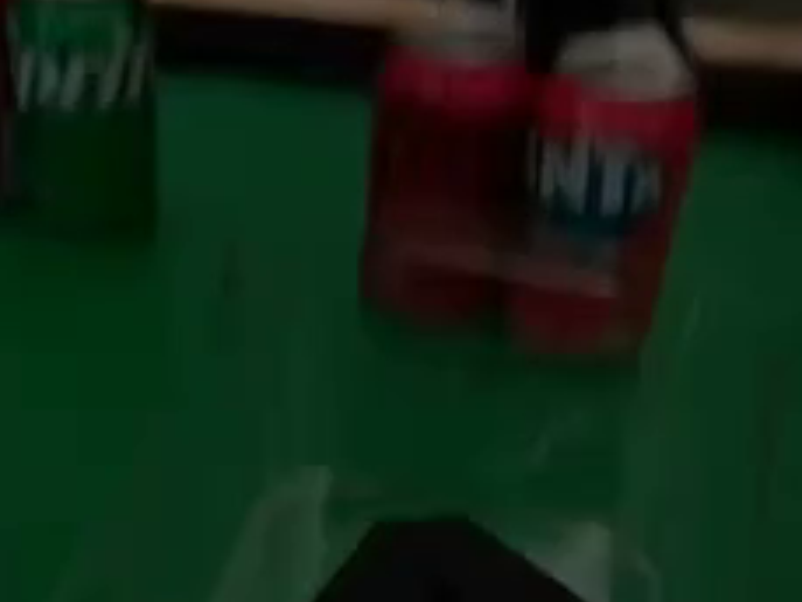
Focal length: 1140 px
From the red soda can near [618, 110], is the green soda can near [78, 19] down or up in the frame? up
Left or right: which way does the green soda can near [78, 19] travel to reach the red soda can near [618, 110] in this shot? right
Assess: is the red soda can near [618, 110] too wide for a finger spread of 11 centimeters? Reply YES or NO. NO
